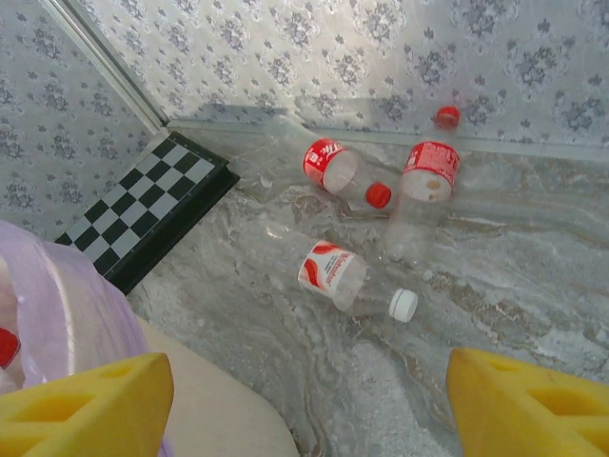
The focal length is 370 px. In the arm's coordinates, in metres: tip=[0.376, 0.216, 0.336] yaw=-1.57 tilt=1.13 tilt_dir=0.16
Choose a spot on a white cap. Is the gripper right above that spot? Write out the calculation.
White cap: at (403, 306)
Going straight down, the gripper lands: below the picture
Gap right in the picture ≈ 0.013 m
Gap up in the picture ≈ 0.137 m
Picture right, in the arm's axes = (cos(yaw), sin(yaw)) = (cos(-1.57), sin(-1.57)) = (0.001, -1.000)
Picture up, in the arm's axes = (-sin(yaw), cos(yaw)) = (1.000, 0.001)
Move = gap right * picture right + gap up * picture up = 0.013 * (0.001, -1.000) + 0.137 * (1.000, 0.001) = (0.137, -0.013) m
Target = tip + move = (0.376, 0.216) + (0.137, -0.013) = (0.513, 0.203) m
Length of the move = sqrt(0.137^2 + (-0.013)^2) = 0.138 m
Lined up (within 0.02 m)? 0.138 >= 0.02, so no
